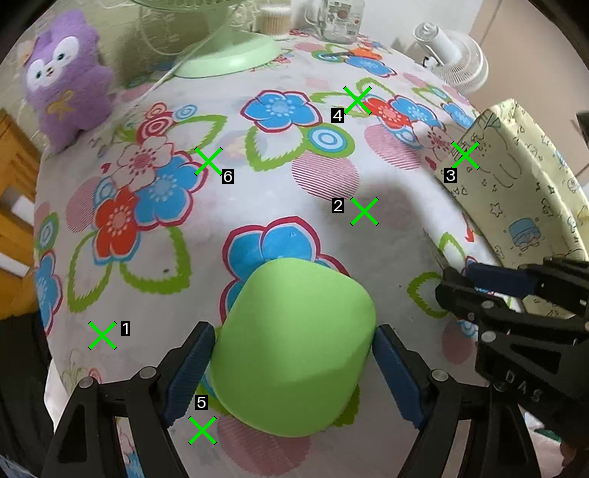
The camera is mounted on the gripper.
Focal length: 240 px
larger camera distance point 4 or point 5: Point 4
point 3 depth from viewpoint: 15.4 cm
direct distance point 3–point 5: 28.6 cm
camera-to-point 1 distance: 12.2 cm
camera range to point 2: 17.6 cm
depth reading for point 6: 18.8 cm
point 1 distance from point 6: 16.7 cm
